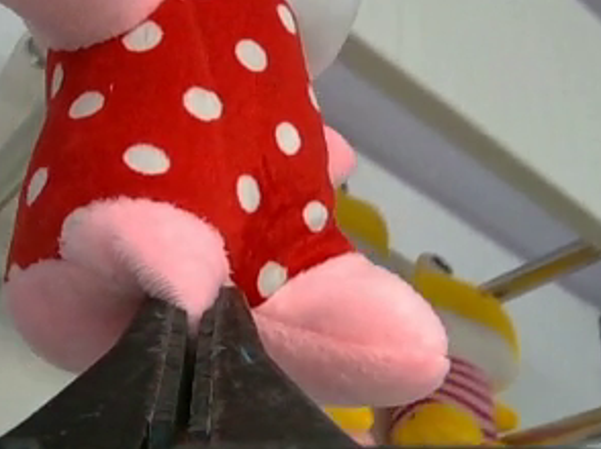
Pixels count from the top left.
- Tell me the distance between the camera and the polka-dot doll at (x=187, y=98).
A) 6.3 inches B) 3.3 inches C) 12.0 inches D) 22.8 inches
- A
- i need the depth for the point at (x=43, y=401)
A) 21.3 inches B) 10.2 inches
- A
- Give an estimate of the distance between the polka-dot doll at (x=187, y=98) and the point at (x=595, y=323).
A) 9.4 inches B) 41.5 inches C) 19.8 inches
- B
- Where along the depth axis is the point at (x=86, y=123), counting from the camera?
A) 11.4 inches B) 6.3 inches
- B
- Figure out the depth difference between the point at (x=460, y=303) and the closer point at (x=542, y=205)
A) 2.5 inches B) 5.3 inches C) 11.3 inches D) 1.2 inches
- C
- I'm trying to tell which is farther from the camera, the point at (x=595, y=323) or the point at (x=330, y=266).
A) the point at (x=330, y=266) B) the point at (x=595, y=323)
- B
